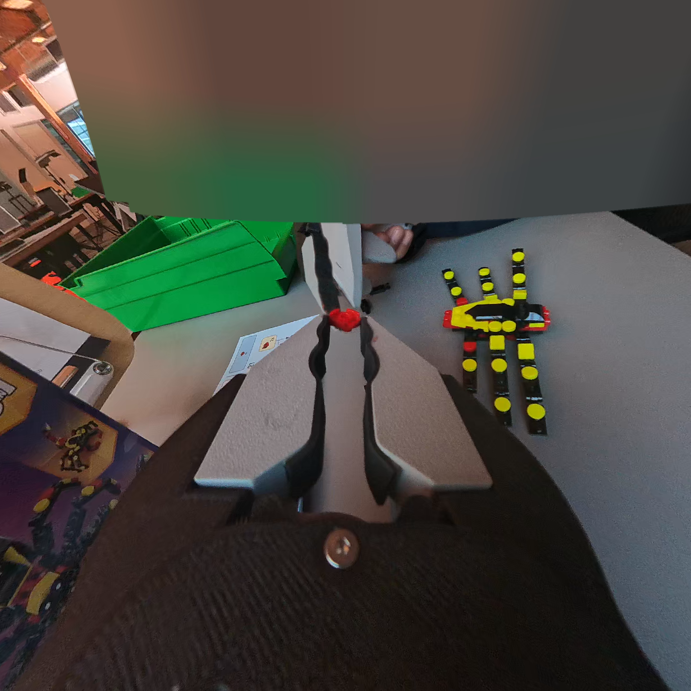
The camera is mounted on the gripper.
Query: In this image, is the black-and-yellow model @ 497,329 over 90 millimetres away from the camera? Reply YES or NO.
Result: YES
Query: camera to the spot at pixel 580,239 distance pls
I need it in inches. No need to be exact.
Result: 10
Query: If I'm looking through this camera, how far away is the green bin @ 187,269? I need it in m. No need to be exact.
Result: 0.33
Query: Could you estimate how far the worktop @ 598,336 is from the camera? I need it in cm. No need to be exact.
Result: 18
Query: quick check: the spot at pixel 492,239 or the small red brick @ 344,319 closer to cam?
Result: small red brick @ 344,319
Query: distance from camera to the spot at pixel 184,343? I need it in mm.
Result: 365
